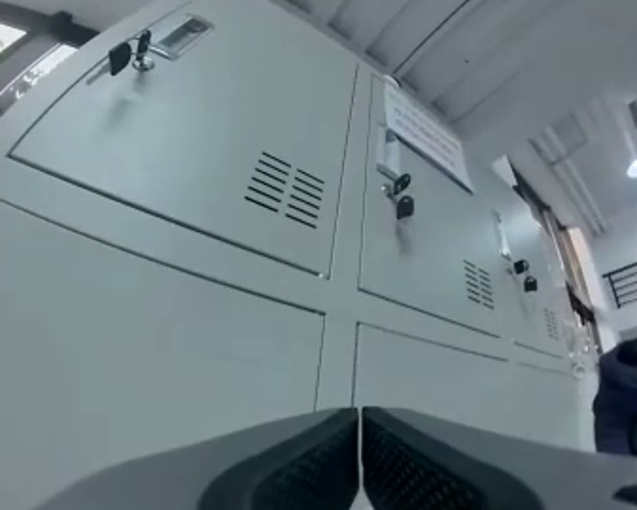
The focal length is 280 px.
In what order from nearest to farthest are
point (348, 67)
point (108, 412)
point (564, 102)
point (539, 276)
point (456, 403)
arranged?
point (108, 412), point (456, 403), point (348, 67), point (539, 276), point (564, 102)

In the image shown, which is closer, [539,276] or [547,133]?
[539,276]

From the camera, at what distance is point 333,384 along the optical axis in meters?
0.199

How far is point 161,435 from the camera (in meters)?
0.136

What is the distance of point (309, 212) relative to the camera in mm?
254

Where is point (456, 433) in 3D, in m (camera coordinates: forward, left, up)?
(0.073, -0.041, -0.056)

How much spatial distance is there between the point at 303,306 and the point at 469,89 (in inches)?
67.73

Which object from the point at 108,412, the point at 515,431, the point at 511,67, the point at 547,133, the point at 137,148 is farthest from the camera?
the point at 547,133

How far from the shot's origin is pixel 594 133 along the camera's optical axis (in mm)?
3000

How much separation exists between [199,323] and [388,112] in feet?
1.335

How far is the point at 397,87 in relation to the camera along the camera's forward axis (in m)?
0.486

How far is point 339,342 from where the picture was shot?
21.6 centimetres

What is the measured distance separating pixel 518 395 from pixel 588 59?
1571mm

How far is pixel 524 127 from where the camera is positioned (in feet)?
3.932

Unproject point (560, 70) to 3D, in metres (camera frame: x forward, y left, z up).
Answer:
(0.954, -1.130, 0.918)

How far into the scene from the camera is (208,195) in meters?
0.212

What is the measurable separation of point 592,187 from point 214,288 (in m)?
6.099

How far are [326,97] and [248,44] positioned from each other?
0.119 metres

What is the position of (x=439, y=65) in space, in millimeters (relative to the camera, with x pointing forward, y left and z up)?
(1285, -616, 1027)

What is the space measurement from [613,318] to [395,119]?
6.324 metres

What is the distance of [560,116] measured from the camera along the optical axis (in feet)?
3.505

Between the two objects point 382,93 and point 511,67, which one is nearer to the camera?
point 382,93

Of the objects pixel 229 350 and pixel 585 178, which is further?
pixel 585 178
